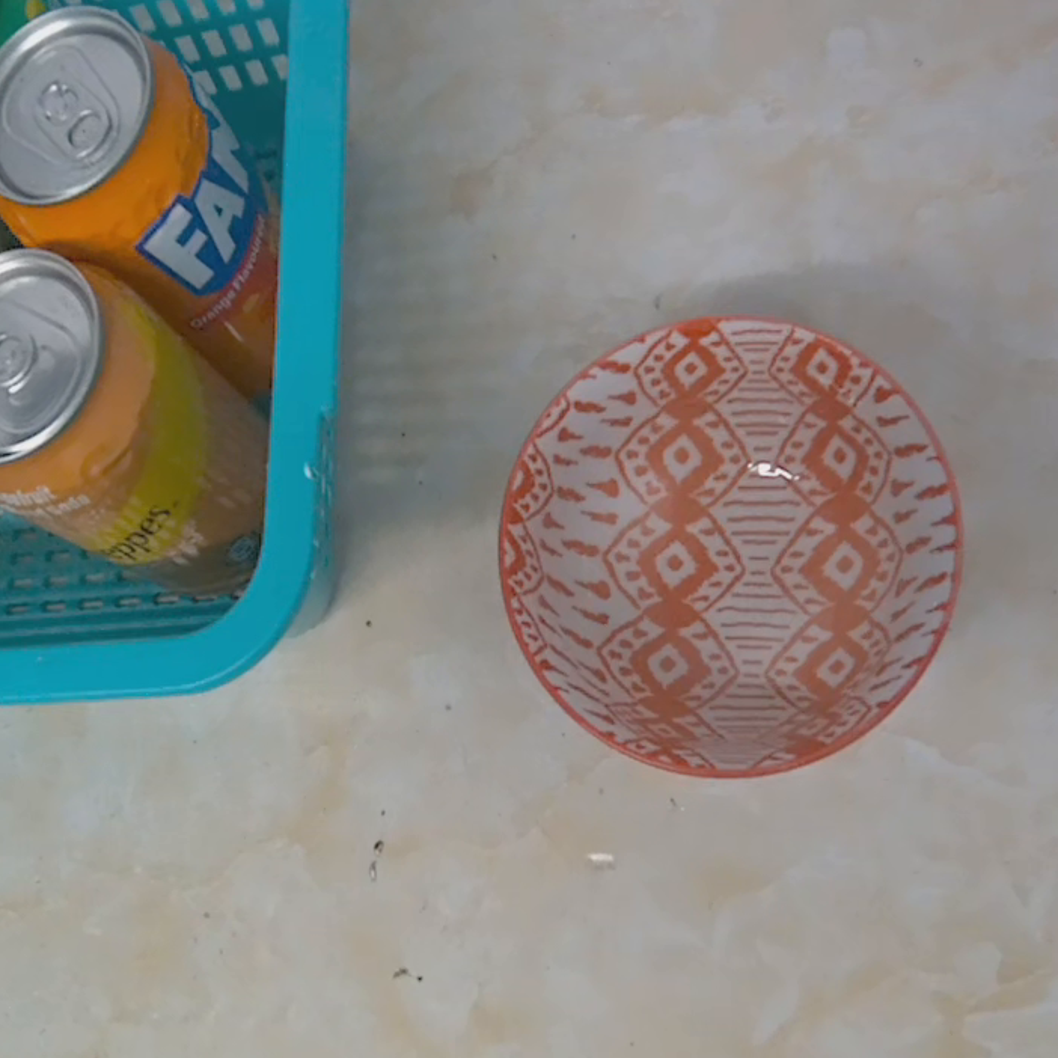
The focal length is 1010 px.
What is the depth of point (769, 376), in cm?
27.9
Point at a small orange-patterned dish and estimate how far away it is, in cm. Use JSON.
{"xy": [733, 499], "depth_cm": 30.1}
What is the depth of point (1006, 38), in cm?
32.4
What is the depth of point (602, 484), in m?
0.296
